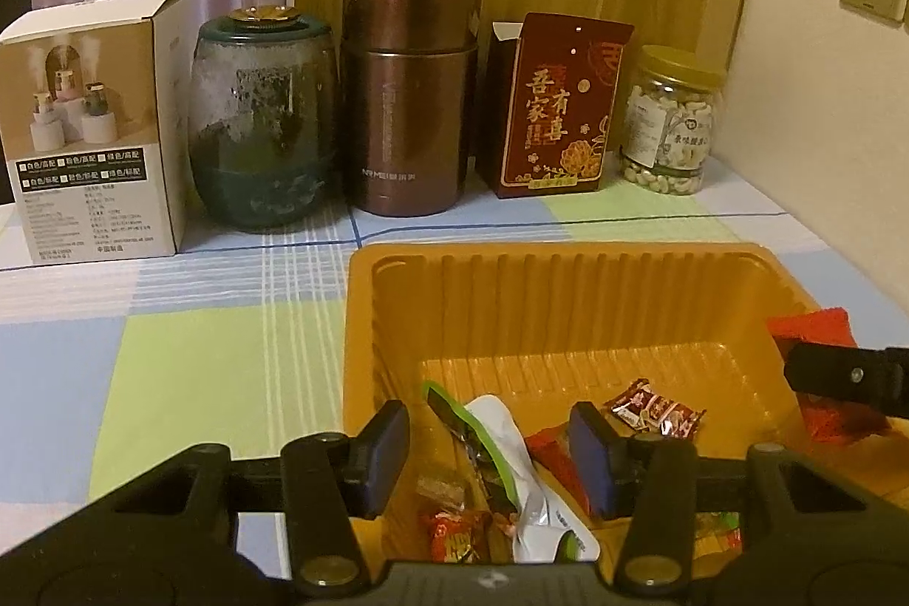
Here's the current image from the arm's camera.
[request] From the camera's view, can you rule out the brown-red candy located at (655, 408) being to the right of the red packet located at (814, 329)?
[reply] yes
[request] Would taping a card over the right half of the image leave the brown-red candy located at (655, 408) mostly uncovered?
[reply] no
[request] Would a block dropped immediately to the image-right of the white-and-green packet located at (518, 469) crowd the space between the white-and-green packet located at (518, 469) and the red packet located at (814, 329)?
[reply] yes
[request] Scanning the photo from its right edge to its left, does the centre come before or after the white carton located at (93, 129)?
[reply] before
[request] Which way should the white carton located at (93, 129) slide to reach the farther side edge of the photo, right or left?
[reply] right
[request] If they were matching objects, which would take up fewer pixels in this wrist-camera shot, the red packet located at (814, 329) or the brown flask located at (407, 100)?
[reply] the brown flask
